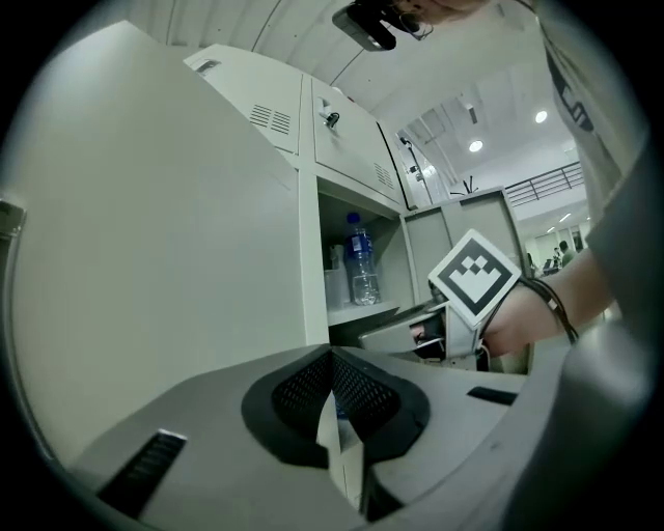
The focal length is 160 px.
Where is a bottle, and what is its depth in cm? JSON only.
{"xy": [363, 277], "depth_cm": 35.4}
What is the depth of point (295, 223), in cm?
18.1
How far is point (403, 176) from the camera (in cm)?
42.5
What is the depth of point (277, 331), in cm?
12.5
